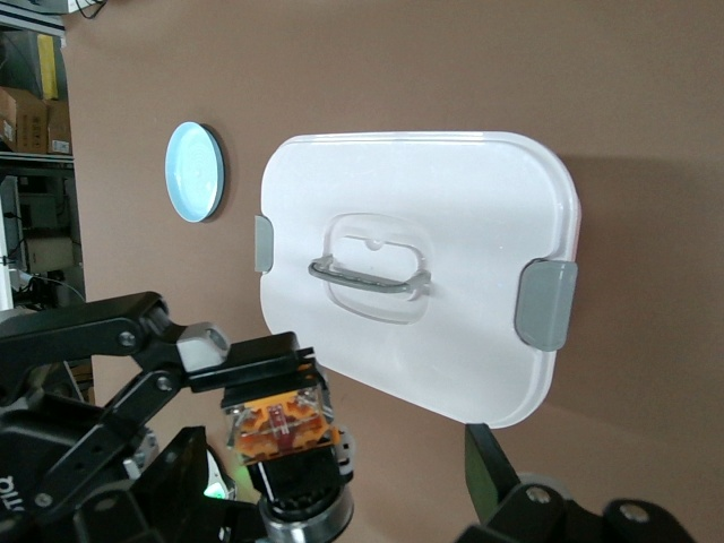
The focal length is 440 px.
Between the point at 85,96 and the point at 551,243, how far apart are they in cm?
128.3

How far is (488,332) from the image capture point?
1.122 ft

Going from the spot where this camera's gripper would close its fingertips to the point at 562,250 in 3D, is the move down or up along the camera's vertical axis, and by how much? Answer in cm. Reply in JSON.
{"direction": "up", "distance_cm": 7.6}

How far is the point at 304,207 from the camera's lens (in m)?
0.446

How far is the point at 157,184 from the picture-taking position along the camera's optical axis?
95.7 cm

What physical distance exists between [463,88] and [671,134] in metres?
0.210

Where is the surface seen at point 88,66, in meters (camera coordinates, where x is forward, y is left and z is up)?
(1.105, 0.703, 0.528)

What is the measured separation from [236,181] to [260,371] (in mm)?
676

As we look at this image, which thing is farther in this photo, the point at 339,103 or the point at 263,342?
the point at 339,103

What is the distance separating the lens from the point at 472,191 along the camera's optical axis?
33.4cm

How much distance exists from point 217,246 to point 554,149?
0.623m

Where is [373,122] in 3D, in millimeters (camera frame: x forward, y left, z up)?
(572, -12, 197)

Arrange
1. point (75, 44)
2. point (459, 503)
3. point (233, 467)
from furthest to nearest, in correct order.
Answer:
point (75, 44) > point (233, 467) > point (459, 503)

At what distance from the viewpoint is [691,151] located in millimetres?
368

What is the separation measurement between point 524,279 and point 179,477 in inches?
10.28

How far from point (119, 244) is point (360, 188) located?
37.77 inches

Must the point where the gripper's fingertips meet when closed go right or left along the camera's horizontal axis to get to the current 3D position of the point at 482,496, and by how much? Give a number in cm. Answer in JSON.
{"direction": "right", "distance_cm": 4.5}

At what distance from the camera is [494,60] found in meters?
0.462

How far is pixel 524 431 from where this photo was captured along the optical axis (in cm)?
49.6

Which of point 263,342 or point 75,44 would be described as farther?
point 75,44

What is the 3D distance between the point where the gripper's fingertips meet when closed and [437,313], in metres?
0.219

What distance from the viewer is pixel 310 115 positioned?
0.641m

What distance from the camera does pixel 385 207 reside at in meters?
0.388

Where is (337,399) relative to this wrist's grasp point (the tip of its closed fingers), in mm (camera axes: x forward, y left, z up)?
(517, 31, -137)

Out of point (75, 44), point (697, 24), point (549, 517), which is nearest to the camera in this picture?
point (549, 517)

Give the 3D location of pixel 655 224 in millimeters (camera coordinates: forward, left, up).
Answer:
(391, -262, 44)

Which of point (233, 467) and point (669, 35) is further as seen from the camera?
point (233, 467)
